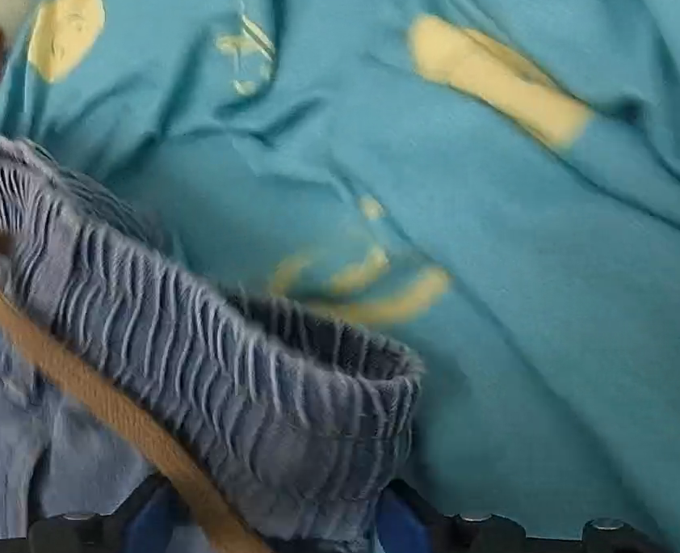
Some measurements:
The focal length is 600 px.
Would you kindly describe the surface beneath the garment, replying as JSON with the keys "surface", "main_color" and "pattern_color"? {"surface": "wrinkled fabric", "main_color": "teal", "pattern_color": "yellow"}
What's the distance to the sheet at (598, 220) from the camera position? Around 13.6 centimeters.
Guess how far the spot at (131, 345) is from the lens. Around 13.1 centimeters.
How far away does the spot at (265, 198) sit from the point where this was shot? Around 20.9 centimeters.
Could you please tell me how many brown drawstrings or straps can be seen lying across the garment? Just one
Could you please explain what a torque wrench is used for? A torque wrench is used to tighten a bolt or nut to a chosen amount of torque.
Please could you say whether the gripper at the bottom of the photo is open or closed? It looks open
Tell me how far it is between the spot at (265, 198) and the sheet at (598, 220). Around 11.5 centimeters.
